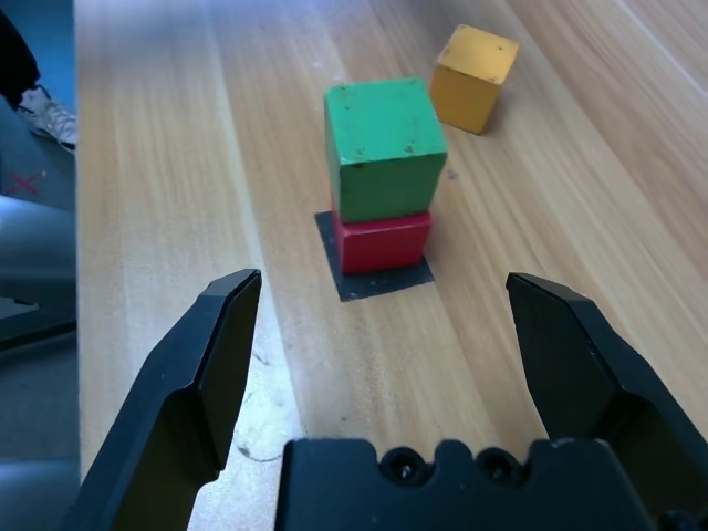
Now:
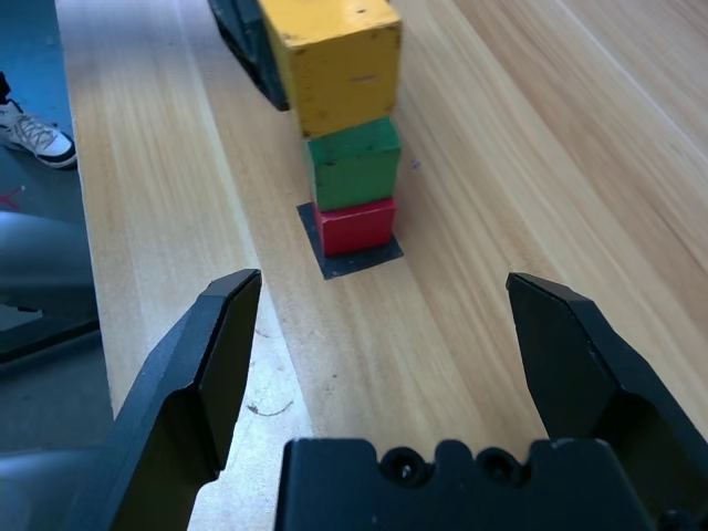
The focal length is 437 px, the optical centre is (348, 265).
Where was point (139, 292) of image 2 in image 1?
[127, 300]
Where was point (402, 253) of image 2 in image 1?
[432, 278]
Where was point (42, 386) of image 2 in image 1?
[43, 376]
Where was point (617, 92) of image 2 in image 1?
[689, 109]
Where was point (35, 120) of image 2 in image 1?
[62, 107]
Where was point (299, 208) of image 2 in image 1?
[317, 216]
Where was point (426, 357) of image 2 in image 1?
[454, 405]
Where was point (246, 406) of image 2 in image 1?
[237, 446]
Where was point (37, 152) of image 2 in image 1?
[60, 139]
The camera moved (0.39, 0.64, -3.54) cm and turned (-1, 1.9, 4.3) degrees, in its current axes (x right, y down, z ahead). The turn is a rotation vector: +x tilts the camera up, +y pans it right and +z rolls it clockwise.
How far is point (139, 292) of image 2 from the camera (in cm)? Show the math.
Same point in image 1: (127, 300)
Lens distortion: small
With the camera's turn undone = (127, 300) rotated by (1, -1.9, -4.3) degrees = (112, 310)
Disparity in x = 112 − 139 = -27 px
Pixels from centre = 112 − 348 = -236 px
Depth = (focal length × move right − pixels from centre × move ahead) ÷ disparity = (437 × 0.39 − (-236) × (-3.54)) ÷ (-27) = (170.43 − 835.44) ÷ (-27) = -665.01 ÷ (-27) = 24.6 cm
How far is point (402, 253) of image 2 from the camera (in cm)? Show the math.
Same point in image 1: (432, 278)
Lens distortion: small
With the camera's turn undone = (432, 278) rotated by (1, -1.9, -4.3) degrees = (418, 265)
Disparity in x = 418 − 402 = 16 px
Pixels from centre = 418 − 348 = 70 px
Depth = (focal length × move right − pixels from centre × move ahead) ÷ disparity = (437 × 0.39 − 70 × (-3.54)) ÷ 16 = (170.43 − (-247.8)) ÷ 16 = 418.23 ÷ 16 = 26.1 cm
